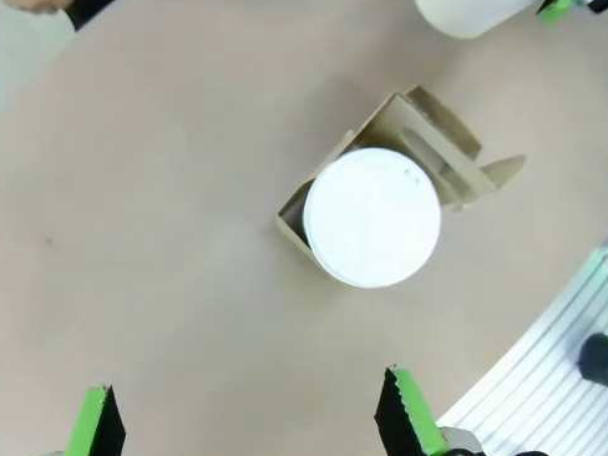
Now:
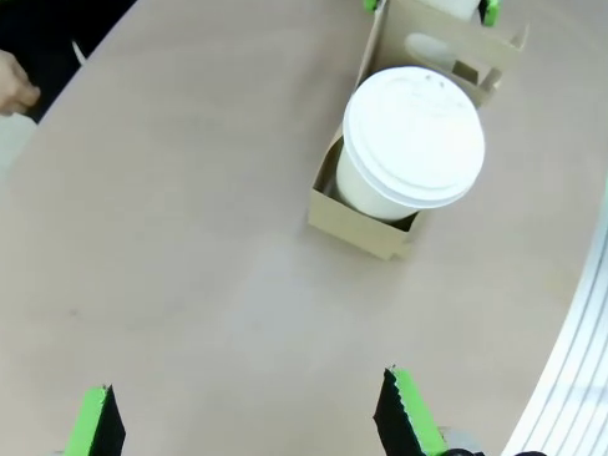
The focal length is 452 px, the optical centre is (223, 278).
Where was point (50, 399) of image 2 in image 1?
[14, 310]
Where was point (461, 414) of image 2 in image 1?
[352, 431]
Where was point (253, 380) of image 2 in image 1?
[187, 346]
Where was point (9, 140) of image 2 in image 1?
hidden
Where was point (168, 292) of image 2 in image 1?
[136, 248]
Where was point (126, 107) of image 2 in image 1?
[145, 58]
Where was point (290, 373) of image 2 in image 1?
[220, 350]
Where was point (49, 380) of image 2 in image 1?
[16, 294]
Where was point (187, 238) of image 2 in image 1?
[165, 205]
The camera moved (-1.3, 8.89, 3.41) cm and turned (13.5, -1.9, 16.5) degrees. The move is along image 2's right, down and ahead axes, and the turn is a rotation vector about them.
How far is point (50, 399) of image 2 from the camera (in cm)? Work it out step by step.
Match in image 1: (14, 310)
Lens distortion: too large to triangulate
Depth by eye ≈ 42.7 cm
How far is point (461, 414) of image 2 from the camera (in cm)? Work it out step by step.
Match in image 1: (352, 431)
Lens distortion: too large to triangulate
Depth by eye ≈ 36.8 cm
